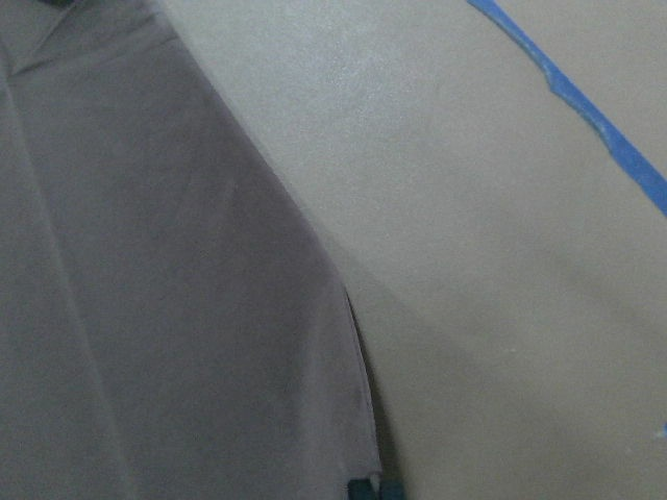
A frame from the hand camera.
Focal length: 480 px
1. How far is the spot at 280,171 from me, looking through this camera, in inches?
9.6 in
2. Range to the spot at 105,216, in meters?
0.261 m
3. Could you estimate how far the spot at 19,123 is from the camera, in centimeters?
29.2 cm
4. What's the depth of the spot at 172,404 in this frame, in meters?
0.226 m
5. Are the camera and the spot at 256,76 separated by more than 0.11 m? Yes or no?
yes
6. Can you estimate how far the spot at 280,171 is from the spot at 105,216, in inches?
4.0 in
